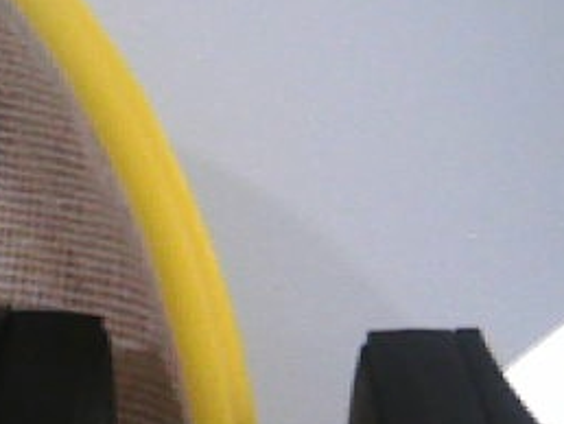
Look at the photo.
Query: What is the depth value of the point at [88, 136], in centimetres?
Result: Somewhere near 13.4 centimetres.
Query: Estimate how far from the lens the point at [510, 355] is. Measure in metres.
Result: I'd say 0.250 metres.
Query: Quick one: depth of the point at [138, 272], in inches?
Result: It's about 5.5 inches away.
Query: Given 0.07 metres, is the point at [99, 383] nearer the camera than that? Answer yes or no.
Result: No
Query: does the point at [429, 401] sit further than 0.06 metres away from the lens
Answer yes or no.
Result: Yes
